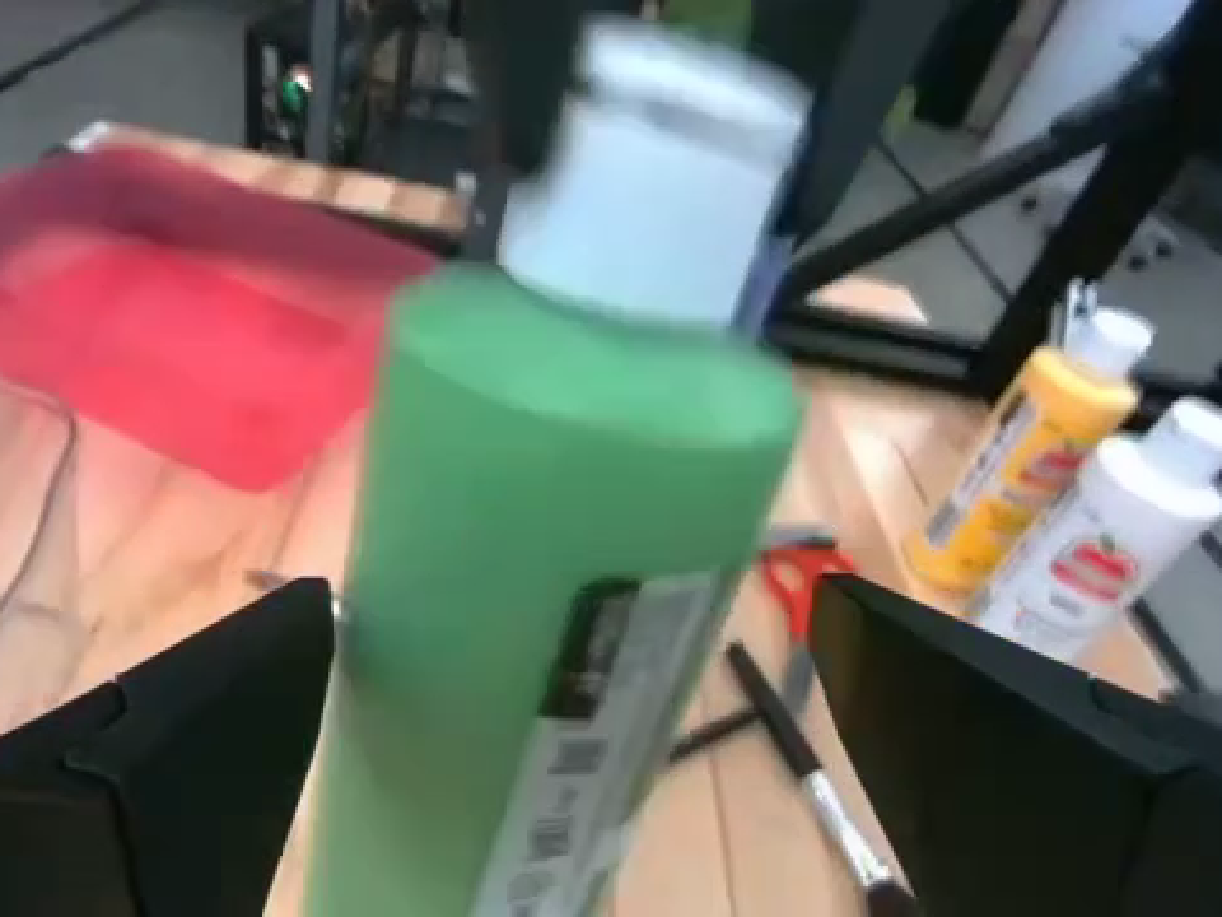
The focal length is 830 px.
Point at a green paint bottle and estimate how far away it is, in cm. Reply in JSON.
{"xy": [589, 419], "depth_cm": 7.5}
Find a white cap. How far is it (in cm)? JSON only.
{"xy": [635, 225], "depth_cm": 7.8}
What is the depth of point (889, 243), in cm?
57.0
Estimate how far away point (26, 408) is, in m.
0.436
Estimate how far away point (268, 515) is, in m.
0.412
